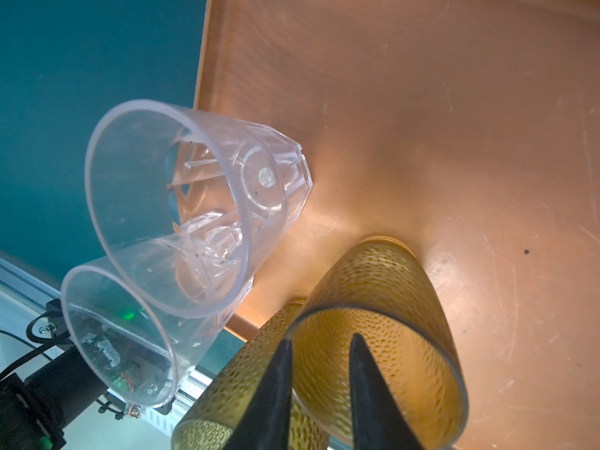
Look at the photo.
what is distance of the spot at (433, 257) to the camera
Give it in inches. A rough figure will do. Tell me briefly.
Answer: Close to 6 in.
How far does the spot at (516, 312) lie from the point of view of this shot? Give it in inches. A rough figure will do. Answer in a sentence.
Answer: It's 6 in away.
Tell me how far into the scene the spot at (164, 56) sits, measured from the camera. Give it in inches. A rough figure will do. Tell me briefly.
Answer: Depth: 7 in.
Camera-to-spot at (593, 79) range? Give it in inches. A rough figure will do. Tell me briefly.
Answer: Looks like 4 in.
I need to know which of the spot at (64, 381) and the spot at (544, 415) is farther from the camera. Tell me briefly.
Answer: The spot at (64, 381), I'd say.
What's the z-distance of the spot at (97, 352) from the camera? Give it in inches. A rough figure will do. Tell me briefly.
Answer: Roughly 7 in from the viewpoint.
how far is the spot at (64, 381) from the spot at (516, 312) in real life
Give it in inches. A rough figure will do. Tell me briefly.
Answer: approx 16 in
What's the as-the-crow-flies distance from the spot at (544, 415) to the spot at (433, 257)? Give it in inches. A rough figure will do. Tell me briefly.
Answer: About 5 in apart.
